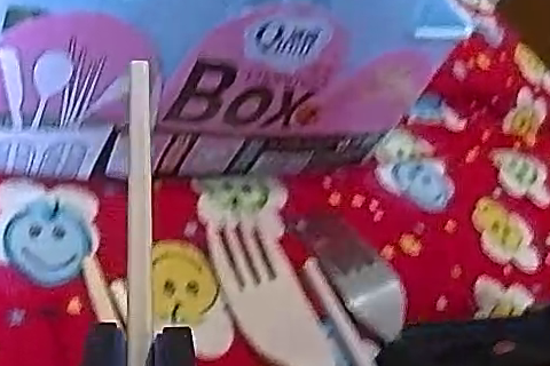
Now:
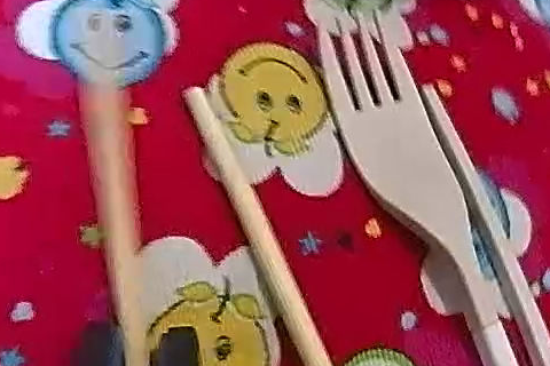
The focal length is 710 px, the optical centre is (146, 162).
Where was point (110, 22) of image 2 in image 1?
[48, 232]
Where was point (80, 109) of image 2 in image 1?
[30, 301]
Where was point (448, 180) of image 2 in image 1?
[319, 333]
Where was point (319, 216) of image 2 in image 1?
out of view
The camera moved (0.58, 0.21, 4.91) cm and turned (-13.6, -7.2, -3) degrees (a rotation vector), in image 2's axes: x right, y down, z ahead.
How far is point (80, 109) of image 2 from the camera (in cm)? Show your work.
In image 1: (30, 301)
Lens distortion: small
Corrected for the turn = (30, 301) rotated by (13.6, 7.2, 3) degrees = (119, 126)
Disparity in x = 119 - 80 = 39 px
Pixels from centre = 119 - 146 = -27 px
Depth = (focal length · move right - pixels from centre · move ahead) / disparity = (710 · 0.58 - (-27) · 4.91) / 39 = (411.8 - (-132.57)) / 39 = 544.37 / 39 = 14.0 cm
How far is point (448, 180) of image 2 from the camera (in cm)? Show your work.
In image 1: (319, 333)
Lens distortion: too large to triangulate
Depth ≈ 15.3 cm
